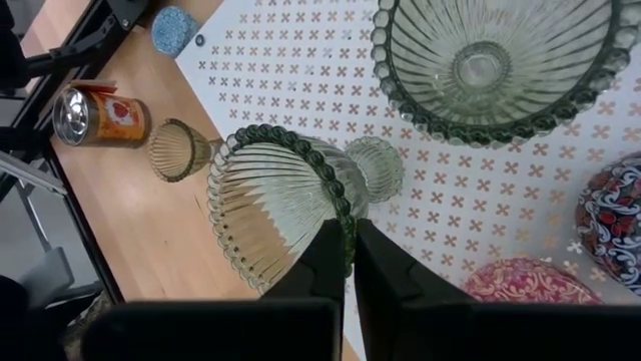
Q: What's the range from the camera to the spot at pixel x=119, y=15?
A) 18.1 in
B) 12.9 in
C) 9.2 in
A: A
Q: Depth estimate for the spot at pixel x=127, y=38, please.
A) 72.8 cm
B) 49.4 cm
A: B
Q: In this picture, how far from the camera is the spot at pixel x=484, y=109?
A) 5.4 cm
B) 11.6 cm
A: B
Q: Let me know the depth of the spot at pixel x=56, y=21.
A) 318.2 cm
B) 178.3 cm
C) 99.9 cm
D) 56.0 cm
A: D
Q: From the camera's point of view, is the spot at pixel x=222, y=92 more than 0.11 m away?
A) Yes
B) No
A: A
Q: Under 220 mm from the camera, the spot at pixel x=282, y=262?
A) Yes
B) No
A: A
